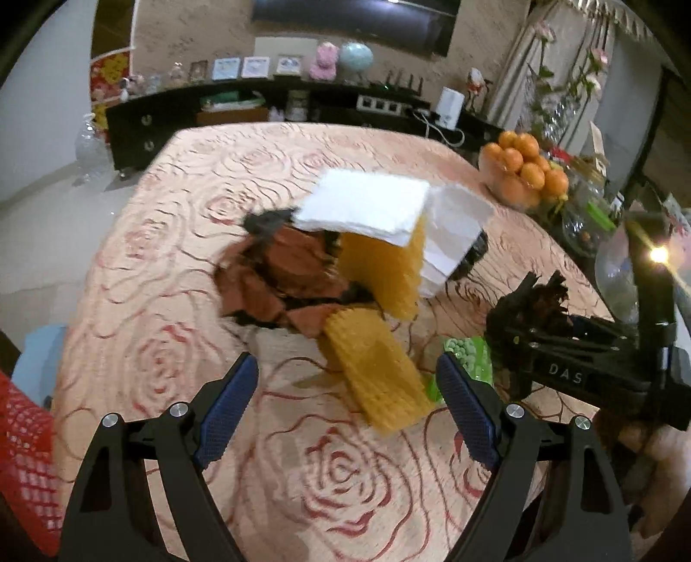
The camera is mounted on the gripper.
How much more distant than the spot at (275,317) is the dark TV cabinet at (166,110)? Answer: about 673 mm
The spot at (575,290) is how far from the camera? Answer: about 283 mm
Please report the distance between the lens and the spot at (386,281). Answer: about 158 mm
